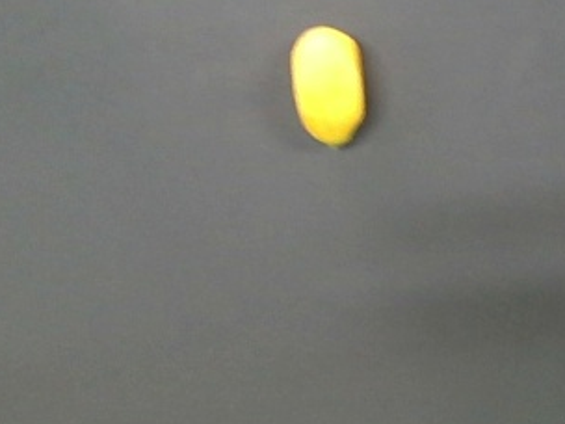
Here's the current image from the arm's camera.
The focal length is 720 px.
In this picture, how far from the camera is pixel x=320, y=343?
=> Around 23.2 inches.
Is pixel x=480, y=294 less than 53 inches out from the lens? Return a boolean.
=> True
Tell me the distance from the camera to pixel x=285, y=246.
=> About 22.5 inches from the camera.
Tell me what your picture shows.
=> A single object is lying on a plain grey surface.
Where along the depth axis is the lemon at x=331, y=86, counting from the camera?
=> 19.3 inches.
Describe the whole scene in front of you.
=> A plain grey surface fills the view, with one rounded, elongated item near the top. The rest of the surface is empty apart from some soft, dark shadows on the right. The picture is slightly blurry.
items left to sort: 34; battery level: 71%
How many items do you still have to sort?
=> 34 items
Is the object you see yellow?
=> Yes, it is yellow.
